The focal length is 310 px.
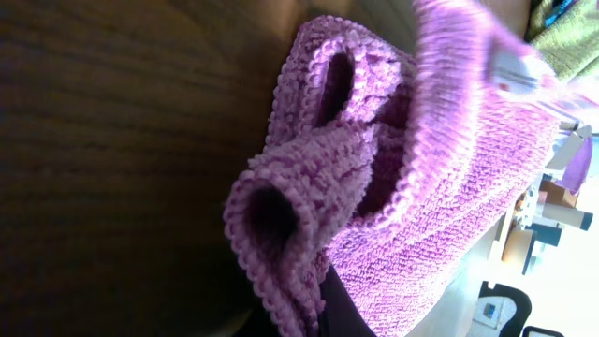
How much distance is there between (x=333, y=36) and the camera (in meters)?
0.075

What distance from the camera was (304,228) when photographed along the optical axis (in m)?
0.061

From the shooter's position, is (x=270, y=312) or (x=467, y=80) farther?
(x=467, y=80)

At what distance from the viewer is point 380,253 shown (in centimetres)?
10.8

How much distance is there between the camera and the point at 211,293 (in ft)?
0.244

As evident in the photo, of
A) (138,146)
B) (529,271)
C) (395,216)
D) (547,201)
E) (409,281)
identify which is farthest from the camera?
(547,201)

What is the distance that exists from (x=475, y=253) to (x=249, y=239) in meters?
0.581

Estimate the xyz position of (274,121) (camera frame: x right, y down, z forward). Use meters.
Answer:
(-0.007, -0.012, 0.077)

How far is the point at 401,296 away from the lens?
12.0 centimetres

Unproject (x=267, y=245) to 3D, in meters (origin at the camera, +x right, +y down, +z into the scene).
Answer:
(-0.007, 0.016, 0.065)

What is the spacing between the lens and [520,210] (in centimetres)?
108.3

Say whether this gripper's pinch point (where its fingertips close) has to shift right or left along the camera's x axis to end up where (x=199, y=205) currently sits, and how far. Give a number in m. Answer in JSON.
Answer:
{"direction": "left", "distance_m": 0.021}

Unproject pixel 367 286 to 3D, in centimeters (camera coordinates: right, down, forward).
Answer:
(2.4, 4.3, 11.0)

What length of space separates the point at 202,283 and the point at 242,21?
2.35 inches

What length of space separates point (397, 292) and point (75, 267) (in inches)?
4.18

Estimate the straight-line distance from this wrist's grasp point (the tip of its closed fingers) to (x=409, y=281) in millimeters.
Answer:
50

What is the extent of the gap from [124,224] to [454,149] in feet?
0.295

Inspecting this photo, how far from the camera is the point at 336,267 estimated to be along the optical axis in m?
0.098

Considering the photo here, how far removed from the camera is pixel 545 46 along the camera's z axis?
386 millimetres

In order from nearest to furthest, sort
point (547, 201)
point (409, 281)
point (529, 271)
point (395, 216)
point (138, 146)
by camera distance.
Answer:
point (138, 146)
point (395, 216)
point (409, 281)
point (529, 271)
point (547, 201)

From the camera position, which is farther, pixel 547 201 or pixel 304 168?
pixel 547 201

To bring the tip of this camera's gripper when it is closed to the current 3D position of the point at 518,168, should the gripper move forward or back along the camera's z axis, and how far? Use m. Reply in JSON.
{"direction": "forward", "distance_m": 0.029}

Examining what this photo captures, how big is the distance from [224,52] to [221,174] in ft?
0.086

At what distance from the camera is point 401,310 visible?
4.82 inches

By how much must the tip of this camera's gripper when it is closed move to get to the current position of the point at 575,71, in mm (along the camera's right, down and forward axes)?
(346, -157, 285)

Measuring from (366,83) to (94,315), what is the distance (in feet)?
0.249

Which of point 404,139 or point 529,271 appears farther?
point 529,271
